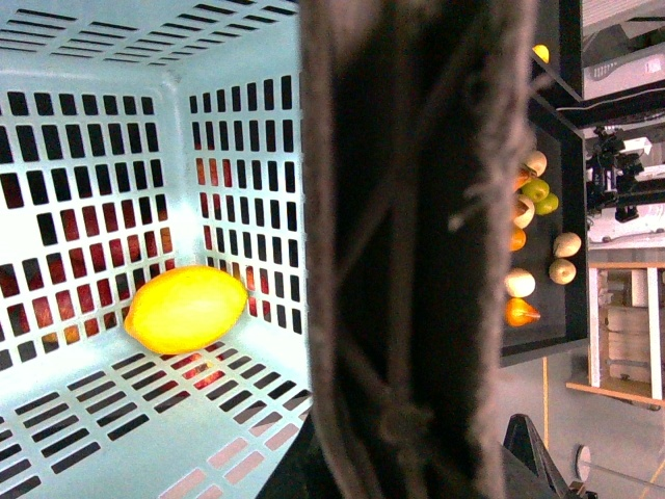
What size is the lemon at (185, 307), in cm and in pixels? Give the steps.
Physical size ≈ 8.0 cm
Endpoints: (139, 339), (232, 277)
Size in the image = √((232 - 139)² + (339 - 277)²) = 112 px
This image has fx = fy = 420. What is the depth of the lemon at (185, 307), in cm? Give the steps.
Depth = focal length × physical size / size in the image = 420 × 8.0 / 112 = 30.0 cm
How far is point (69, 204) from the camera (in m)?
0.268
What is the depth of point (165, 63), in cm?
28.3
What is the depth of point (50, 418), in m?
0.255
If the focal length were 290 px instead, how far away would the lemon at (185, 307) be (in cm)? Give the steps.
Depth = focal length × physical size / size in the image = 290 × 8.0 / 112 = 20.7 cm
